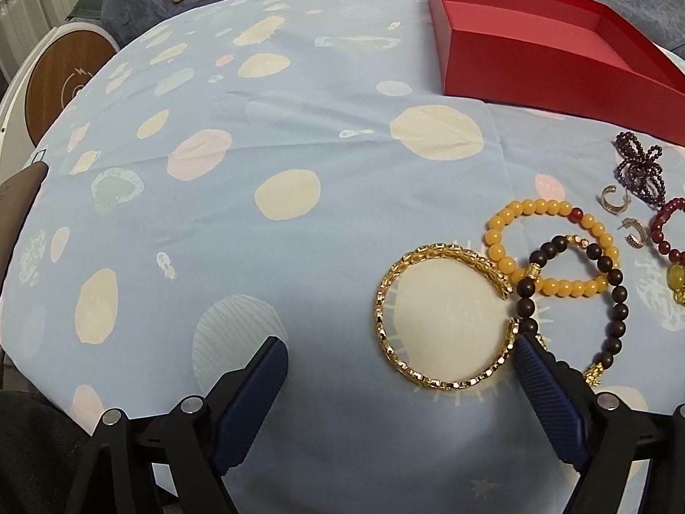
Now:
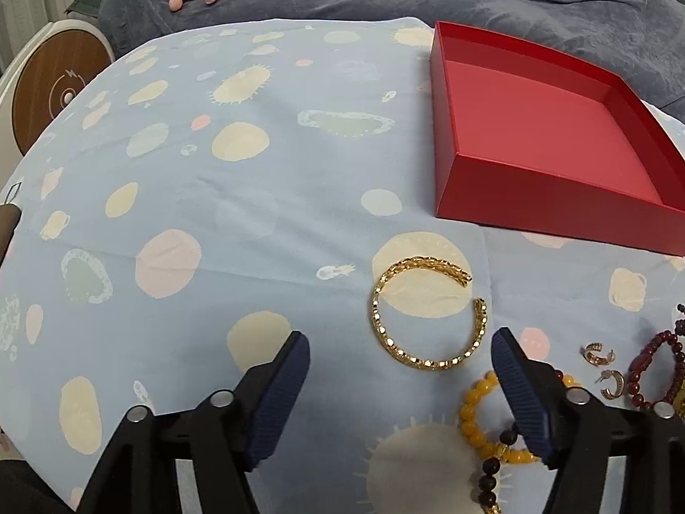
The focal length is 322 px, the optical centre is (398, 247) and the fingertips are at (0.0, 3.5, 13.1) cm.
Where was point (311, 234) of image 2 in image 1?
[333, 111]
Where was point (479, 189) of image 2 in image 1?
[478, 63]
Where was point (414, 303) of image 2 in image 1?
[431, 148]
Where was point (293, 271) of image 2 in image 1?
[318, 136]
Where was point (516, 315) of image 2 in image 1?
[527, 163]
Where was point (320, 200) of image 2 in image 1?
[339, 90]
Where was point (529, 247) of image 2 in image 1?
[533, 117]
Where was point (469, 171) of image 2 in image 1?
[467, 45]
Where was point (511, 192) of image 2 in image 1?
[506, 64]
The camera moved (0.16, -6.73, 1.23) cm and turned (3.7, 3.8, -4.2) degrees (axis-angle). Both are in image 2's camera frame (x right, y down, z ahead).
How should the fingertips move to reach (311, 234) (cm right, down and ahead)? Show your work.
Same point in image 1: (333, 111)
Lens distortion: too large to triangulate
Estimated depth ~ 17.4 cm
Right of the camera = (x - centre x) * depth / focal length = (311 - 398) * 17.4 / 322 = -4.7 cm
Down from the camera = (y - centre y) * depth / focal length = (234 - 247) * 17.4 / 322 = -0.7 cm
Offset = (right, down, depth) - fingertips = (-4.7, -0.7, 17.4) - (0.0, 3.5, 13.1) = (-4.7, -4.2, 4.3) cm
If I closed now, would that point be between the fingertips? no
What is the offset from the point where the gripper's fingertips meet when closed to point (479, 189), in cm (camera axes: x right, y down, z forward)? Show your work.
Same point in image 1: (478, 63)
Lens distortion: too large to triangulate
Estimated depth ~ 16.5 cm
Right of the camera ~ 4.3 cm
Down from the camera ~ -3.1 cm
Offset = (right, down, depth) - fingertips = (4.3, -3.1, 16.5) - (0.0, 3.5, 13.1) = (4.3, -6.6, 3.4) cm
If I closed now, would that point be between the fingertips? no
